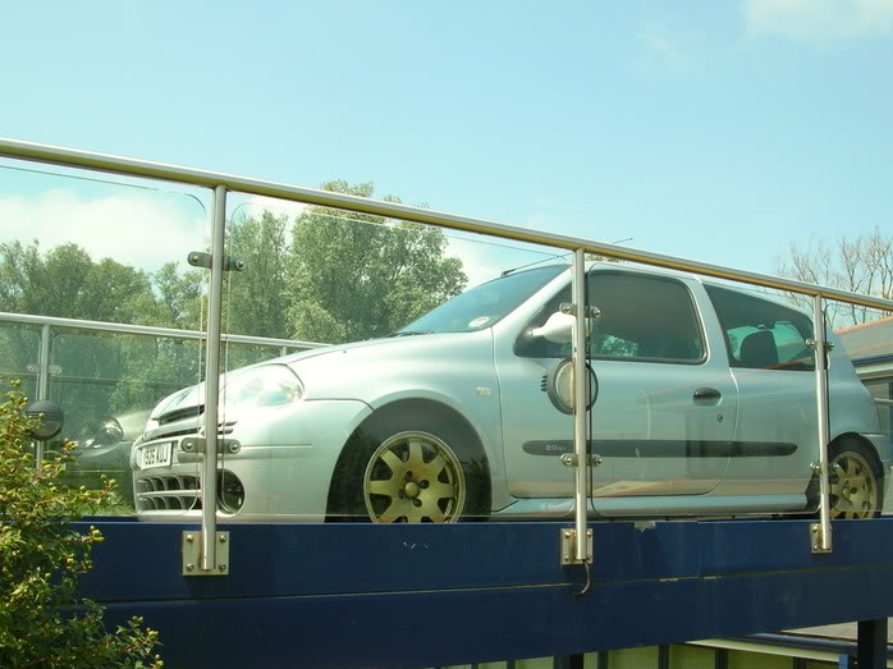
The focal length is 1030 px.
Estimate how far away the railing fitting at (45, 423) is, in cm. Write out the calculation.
Endpoints: (45, 399), (45, 442)
Actual size: about 19.9 cm
Apparent size = 442 - 399 = 43 px
Distance from the camera = focal length * actual size / apparent size = 1030 * 19.9 / 43 = 476.7 cm
